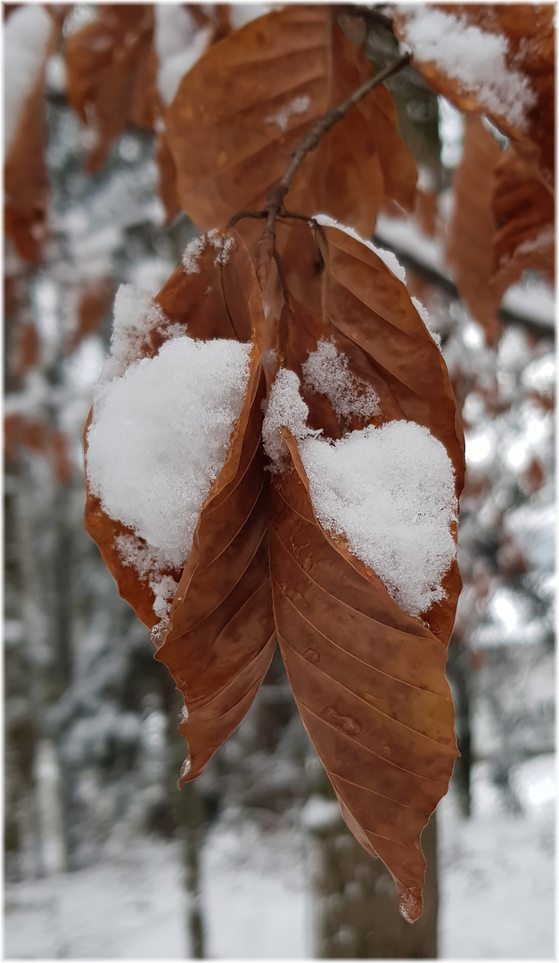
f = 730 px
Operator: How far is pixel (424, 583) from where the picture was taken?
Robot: Pixel (424, 583) lies at roughly 81 mm from the camera.
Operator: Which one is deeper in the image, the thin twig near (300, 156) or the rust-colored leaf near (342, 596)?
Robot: Of the rust-colored leaf near (342, 596) and the thin twig near (300, 156), the one with the larger depth is the thin twig.
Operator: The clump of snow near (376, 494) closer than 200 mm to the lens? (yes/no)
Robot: yes
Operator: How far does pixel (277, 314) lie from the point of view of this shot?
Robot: Pixel (277, 314) is at a depth of 96 mm.
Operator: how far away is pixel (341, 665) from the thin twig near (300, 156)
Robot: The real-world distance between the thin twig near (300, 156) and pixel (341, 665) is approximately 68 mm.
